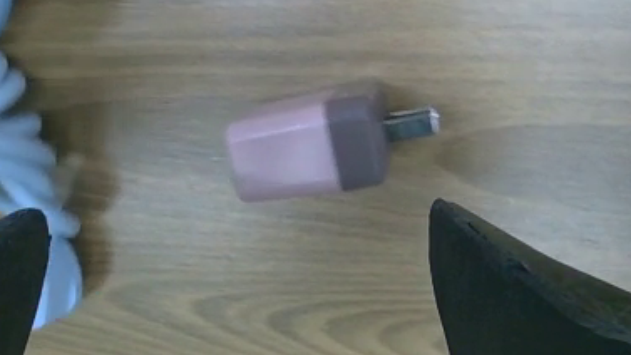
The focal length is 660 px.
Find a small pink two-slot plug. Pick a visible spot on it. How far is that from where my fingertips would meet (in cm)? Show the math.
Where the fingertips would meet: pixel (235, 221), depth ≈ 14.9 cm
Small pink two-slot plug: pixel (320, 143), depth ≈ 18.7 cm
Ahead = object depth - fingertip depth = 18.7 - 14.9 = 3.8 cm
Right of the fingertips ≈ 2.3 cm
Down from the fingertips ≈ -1.7 cm
Total distance = √(ahead² + right² + down²) = √(3.8² + 2.3² + (-1.7)²) = 4.8 cm
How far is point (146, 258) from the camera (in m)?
0.254
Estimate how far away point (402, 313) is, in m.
0.237
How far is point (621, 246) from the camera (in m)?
0.217
